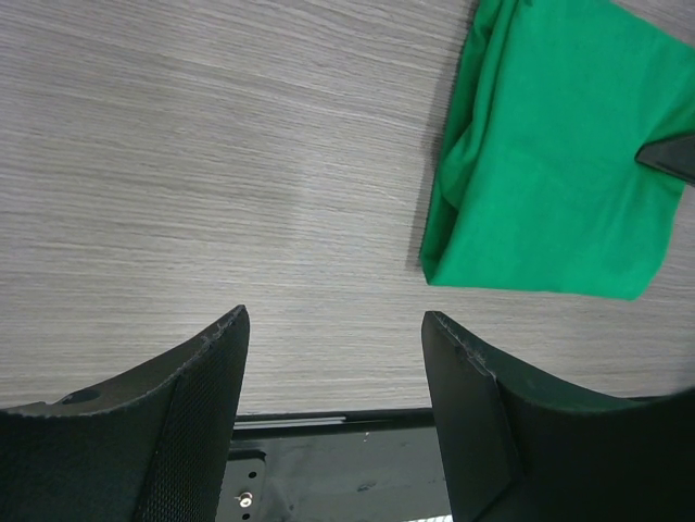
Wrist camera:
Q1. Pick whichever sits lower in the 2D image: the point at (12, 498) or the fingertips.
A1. The point at (12, 498) is lower in the 2D image.

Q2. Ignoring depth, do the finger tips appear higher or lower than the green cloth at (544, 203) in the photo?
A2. The finger tips are lower in the photo.

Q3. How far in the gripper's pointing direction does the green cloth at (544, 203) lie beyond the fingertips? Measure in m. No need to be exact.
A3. The green cloth at (544, 203) is 0.15 m ahead.

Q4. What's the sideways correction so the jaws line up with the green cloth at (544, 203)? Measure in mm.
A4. Around 150 mm to the right.

